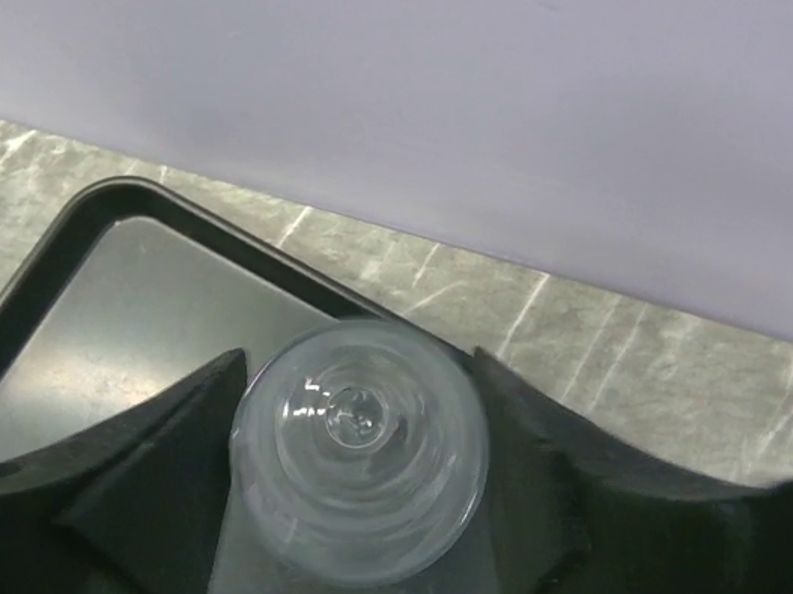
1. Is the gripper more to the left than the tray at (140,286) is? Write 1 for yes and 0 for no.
0
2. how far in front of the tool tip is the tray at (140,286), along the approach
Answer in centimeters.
13.9 cm.
